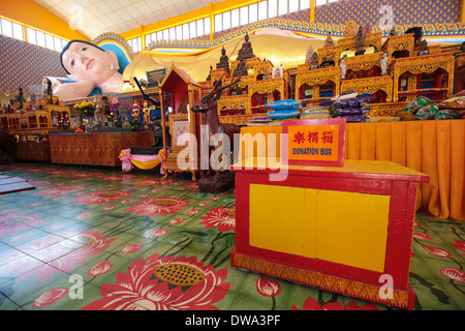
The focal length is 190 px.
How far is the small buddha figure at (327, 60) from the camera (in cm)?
353.6
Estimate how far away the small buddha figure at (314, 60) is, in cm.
349.7
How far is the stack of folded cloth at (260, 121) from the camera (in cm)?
227.7
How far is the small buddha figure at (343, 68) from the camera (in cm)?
320.6
